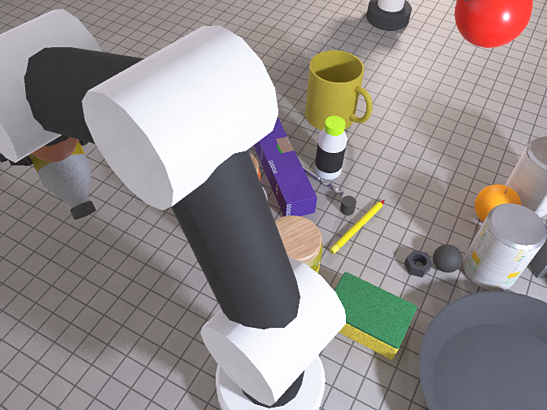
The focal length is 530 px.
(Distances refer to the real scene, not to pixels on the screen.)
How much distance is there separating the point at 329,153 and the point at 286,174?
74mm

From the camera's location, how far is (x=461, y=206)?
84.2 centimetres

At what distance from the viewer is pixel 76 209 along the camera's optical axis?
26.98 inches

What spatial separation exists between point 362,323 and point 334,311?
0.170 metres

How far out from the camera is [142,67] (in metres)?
0.364

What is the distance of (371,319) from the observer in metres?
0.671

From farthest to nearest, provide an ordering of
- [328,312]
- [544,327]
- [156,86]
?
1. [544,327]
2. [328,312]
3. [156,86]

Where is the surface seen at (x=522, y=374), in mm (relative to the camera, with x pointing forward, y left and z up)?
(670, -310, -211)

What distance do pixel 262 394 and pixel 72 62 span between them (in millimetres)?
334

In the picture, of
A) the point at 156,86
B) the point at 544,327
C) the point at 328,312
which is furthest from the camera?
the point at 544,327

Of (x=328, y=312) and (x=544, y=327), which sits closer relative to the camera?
(x=328, y=312)

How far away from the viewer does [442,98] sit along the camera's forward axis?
1.003 m

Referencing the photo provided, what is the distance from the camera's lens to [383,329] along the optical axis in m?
0.664

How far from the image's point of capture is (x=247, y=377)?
500mm

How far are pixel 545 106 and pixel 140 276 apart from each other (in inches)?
31.02

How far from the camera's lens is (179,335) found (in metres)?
0.691

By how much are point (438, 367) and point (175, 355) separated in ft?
1.085

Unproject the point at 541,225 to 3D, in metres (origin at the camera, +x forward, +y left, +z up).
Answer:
(0.683, -0.340, -0.026)

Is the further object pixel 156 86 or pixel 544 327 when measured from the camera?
pixel 544 327

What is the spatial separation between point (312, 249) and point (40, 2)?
35.81 inches

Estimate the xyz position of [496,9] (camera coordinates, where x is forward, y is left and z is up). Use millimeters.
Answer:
(564, -233, 205)

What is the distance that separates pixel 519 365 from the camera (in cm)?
67.7

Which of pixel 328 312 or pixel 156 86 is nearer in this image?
pixel 156 86
